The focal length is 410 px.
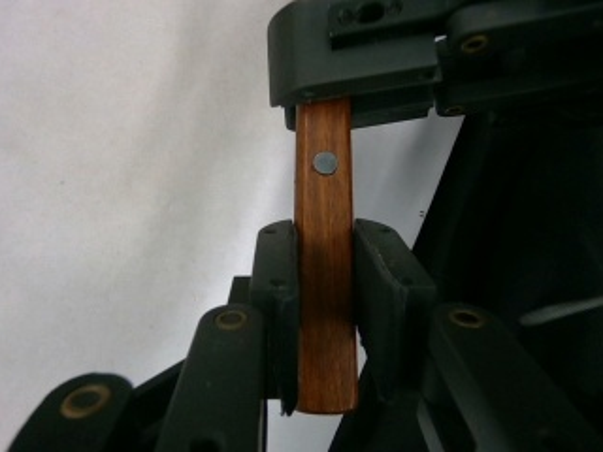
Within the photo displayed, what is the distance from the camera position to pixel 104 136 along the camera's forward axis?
0.524 ft

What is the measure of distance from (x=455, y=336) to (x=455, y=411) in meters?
0.01

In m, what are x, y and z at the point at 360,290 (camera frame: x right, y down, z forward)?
(0.013, 0.014, 0.087)

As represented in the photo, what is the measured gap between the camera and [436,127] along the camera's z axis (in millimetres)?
187

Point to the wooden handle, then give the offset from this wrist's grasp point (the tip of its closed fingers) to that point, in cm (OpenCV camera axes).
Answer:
(325, 255), offset (-0.1, -0.1, -2.4)

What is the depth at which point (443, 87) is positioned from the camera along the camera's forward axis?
0.324ft

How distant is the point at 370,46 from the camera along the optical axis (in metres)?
0.08

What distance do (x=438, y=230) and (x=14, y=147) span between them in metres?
0.18

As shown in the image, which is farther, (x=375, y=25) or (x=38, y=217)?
(x=38, y=217)

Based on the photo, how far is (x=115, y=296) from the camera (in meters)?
0.16

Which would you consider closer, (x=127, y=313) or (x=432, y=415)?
(x=432, y=415)

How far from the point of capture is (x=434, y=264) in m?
0.19

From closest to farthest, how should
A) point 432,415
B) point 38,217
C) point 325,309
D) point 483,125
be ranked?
point 432,415 < point 325,309 < point 38,217 < point 483,125

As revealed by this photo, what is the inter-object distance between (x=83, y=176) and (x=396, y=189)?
0.427ft

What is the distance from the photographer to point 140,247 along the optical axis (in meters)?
0.16

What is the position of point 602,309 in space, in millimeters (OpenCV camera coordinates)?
(149, 42, 206)

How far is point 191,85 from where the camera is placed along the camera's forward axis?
166 mm

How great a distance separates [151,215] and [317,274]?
0.10 metres

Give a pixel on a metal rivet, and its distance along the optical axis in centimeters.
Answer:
[325,162], 8.9 centimeters
